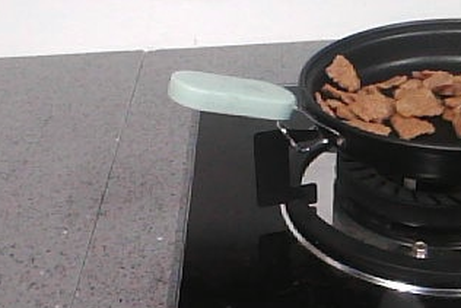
- the pale-green handle distance from lens: 33 centimeters.
- true length of the pale-green handle: 6 centimeters.
